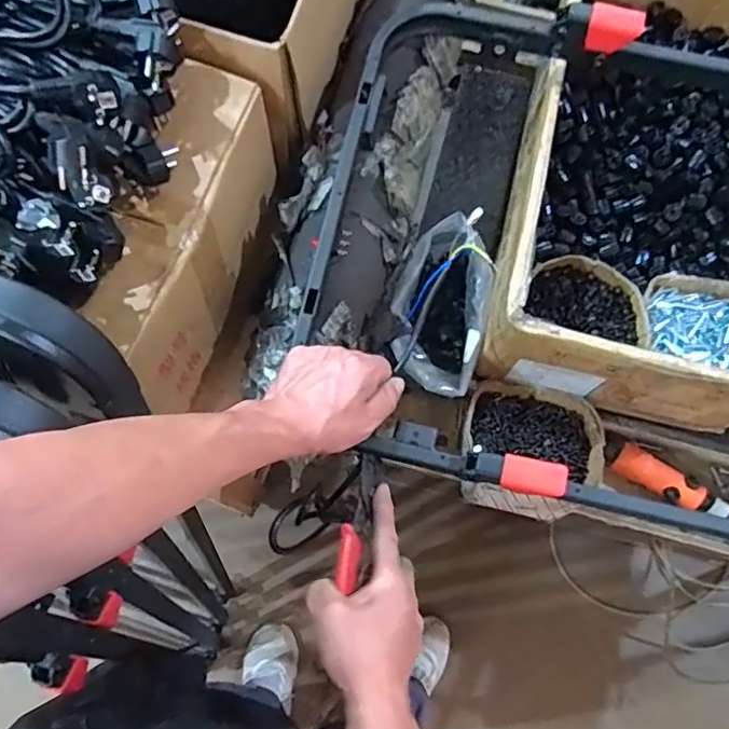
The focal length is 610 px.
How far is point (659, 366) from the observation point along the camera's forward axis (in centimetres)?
63.6

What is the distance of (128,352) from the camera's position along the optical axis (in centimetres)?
54.4

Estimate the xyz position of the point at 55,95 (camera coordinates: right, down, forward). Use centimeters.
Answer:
(-25.7, -22.0, 52.6)

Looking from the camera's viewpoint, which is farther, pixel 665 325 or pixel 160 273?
pixel 665 325

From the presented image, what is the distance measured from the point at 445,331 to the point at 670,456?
0.350 meters

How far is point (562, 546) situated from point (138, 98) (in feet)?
4.248

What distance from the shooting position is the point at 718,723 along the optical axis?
4.811 ft

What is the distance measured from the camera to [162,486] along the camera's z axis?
396 millimetres

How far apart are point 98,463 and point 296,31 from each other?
0.467 m

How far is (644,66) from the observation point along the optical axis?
82.7 centimetres

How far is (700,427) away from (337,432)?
0.530 meters

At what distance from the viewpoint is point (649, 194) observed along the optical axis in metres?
0.822

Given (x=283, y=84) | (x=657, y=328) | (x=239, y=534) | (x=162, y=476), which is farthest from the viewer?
(x=239, y=534)

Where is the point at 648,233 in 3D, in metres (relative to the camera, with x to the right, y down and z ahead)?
(0.369, -0.166, 0.815)

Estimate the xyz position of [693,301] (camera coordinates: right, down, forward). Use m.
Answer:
(0.414, -0.076, 0.782)

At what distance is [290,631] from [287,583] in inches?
4.09

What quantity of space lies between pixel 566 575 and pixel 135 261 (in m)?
1.192

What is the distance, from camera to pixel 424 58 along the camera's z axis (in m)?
0.718

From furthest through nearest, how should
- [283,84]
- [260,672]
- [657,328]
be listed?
[260,672]
[657,328]
[283,84]

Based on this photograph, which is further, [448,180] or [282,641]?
[282,641]

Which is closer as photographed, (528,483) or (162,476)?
(162,476)

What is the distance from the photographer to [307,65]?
2.191 ft

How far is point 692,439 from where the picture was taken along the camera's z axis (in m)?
0.804
